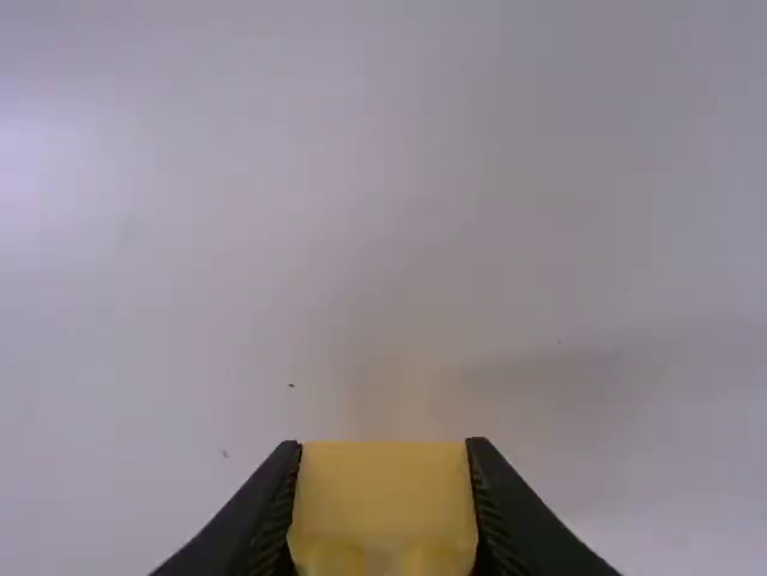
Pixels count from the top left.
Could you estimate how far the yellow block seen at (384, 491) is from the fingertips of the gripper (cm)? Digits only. 1.4
